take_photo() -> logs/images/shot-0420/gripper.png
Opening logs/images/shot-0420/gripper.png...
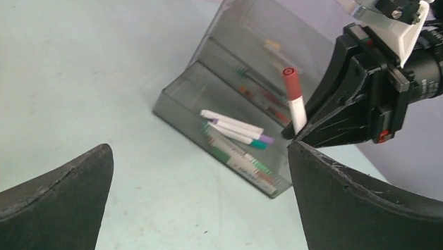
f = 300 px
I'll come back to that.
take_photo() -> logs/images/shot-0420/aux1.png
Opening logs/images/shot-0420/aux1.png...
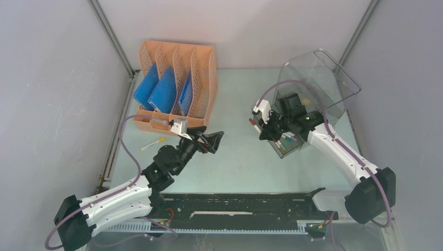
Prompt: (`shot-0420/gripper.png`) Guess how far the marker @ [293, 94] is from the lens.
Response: 0.269 m or so.

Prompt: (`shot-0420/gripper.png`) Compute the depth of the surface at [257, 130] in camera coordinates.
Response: Depth: 0.548 m.

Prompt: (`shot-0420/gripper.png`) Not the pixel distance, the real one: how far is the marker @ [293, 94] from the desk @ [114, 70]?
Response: Close to 0.339 m.

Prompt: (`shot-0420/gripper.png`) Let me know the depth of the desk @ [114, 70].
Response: Close to 0.497 m.

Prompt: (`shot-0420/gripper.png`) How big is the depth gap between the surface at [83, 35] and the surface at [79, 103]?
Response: 0.092 m behind.

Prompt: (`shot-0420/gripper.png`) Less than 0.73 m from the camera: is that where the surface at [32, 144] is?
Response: yes

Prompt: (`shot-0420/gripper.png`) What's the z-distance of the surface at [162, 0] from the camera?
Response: 0.735 m from the camera.

